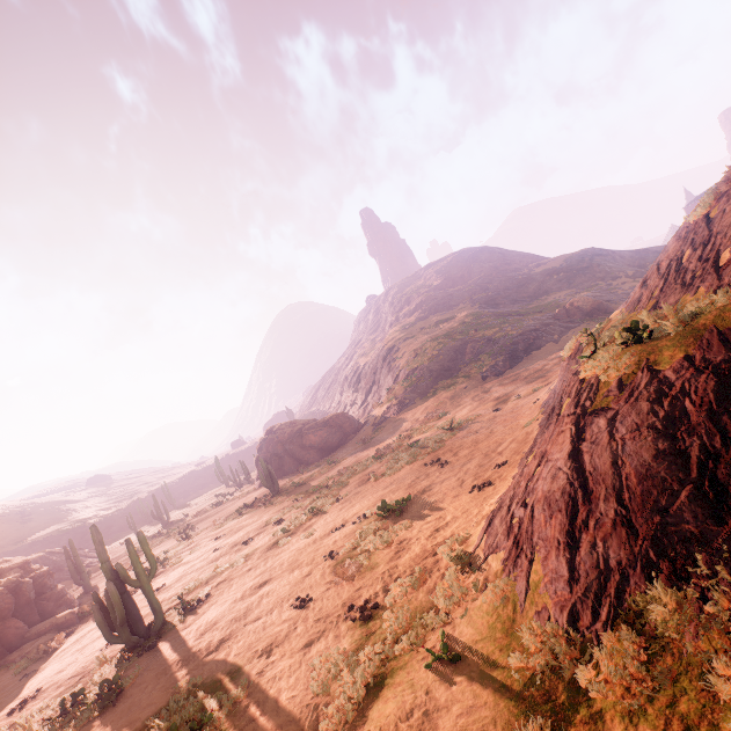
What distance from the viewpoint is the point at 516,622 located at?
17.7 feet

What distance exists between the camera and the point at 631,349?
21.4ft

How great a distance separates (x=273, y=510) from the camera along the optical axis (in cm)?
2181

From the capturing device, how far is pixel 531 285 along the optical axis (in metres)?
60.0

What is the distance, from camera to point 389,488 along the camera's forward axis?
50.8 feet

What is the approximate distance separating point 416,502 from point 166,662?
26.3 ft

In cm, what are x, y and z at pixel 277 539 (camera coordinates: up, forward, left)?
(-739, 1574, 373)

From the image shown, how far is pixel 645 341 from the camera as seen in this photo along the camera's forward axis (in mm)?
6466

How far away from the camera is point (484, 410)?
22.3 m

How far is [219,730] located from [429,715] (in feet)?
12.8

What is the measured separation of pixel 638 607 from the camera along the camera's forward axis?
432cm

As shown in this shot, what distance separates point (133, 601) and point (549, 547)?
12613mm

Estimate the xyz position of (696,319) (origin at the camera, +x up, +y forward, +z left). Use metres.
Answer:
(0.73, 5.89, -5.28)

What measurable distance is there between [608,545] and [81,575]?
30.5m

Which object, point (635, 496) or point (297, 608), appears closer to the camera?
point (635, 496)

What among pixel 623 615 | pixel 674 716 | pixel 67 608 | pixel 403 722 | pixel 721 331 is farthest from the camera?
pixel 67 608

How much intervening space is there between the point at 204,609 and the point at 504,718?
1073 cm

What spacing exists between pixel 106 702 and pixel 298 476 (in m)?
22.4

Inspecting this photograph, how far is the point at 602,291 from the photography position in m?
48.0

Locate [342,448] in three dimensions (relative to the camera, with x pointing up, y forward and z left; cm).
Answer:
(-787, 3485, 216)

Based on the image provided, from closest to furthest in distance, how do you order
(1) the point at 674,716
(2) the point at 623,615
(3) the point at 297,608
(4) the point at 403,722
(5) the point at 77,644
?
(1) the point at 674,716 < (2) the point at 623,615 < (4) the point at 403,722 < (3) the point at 297,608 < (5) the point at 77,644

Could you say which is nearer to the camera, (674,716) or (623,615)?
(674,716)

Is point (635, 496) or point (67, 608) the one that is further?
point (67, 608)
